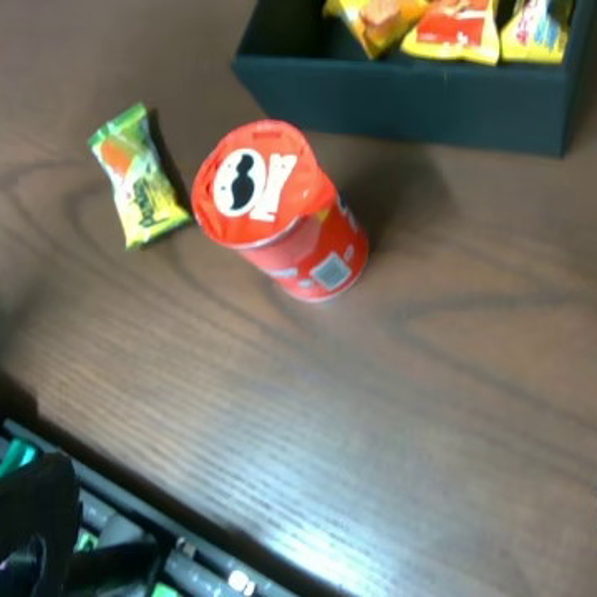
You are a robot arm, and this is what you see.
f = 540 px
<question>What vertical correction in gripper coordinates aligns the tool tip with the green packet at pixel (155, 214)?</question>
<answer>3.9 cm down.</answer>
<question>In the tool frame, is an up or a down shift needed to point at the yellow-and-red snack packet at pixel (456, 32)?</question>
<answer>Up.</answer>
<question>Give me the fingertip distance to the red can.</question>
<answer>19.1 cm.</answer>
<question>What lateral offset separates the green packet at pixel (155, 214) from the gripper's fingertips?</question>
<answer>13.3 cm left.</answer>
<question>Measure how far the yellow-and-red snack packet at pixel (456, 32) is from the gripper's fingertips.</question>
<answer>33.4 cm.</answer>
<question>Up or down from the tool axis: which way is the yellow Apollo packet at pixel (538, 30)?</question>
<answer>Up.</answer>
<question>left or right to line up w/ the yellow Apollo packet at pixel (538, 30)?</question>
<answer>Right.</answer>
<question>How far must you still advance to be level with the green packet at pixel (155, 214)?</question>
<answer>31.5 cm.</answer>
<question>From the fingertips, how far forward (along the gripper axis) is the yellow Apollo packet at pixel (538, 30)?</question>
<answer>29.1 cm.</answer>
